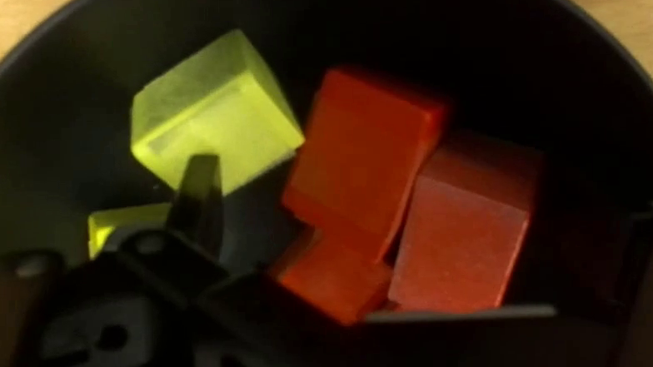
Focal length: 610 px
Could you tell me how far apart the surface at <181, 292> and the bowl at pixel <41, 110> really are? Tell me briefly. About 73 mm apart.
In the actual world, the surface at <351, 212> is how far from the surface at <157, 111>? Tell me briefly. It's about 57 mm.
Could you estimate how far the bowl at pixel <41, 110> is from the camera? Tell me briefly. 144 mm, roughly.
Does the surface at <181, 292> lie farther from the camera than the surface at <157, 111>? nope
